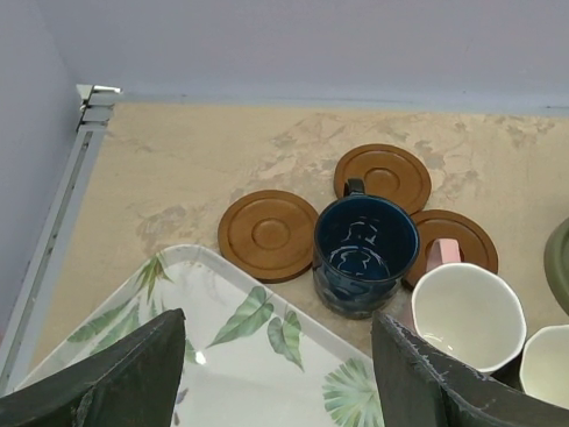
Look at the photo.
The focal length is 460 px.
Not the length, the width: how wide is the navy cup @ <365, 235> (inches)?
About 3 inches.

